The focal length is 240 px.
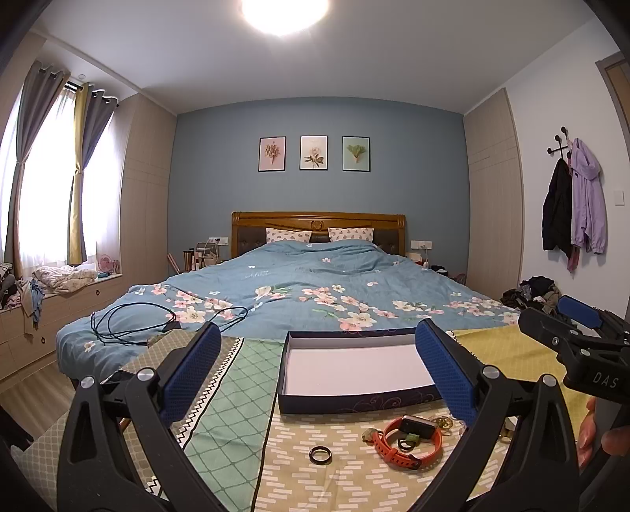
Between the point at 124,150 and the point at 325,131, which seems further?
the point at 325,131

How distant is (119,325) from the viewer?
0.586 meters

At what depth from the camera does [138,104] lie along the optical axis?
65.04 inches

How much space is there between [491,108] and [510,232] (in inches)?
51.54

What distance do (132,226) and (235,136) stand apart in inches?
59.54

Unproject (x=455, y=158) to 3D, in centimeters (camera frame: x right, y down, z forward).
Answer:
(162.0, -111.3, 235.7)

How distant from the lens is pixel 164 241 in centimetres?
252.4

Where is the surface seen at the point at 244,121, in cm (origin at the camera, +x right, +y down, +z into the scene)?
(-84.4, -153.6, 241.9)

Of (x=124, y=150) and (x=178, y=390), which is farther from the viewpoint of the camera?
(x=124, y=150)

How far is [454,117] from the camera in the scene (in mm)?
2301

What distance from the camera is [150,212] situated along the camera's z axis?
7.256 feet

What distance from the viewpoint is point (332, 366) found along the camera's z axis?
0.362 m

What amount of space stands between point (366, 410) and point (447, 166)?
282.5 centimetres

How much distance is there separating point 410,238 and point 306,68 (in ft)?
6.727

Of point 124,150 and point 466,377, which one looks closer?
point 466,377

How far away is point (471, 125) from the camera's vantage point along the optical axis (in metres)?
2.130

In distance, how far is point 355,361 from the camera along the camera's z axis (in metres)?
0.377

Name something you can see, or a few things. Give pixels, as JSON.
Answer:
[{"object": "patterned cloth", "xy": [342, 478]}, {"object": "black cable", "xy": [130, 321]}, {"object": "dark plain ring", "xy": [320, 455]}]
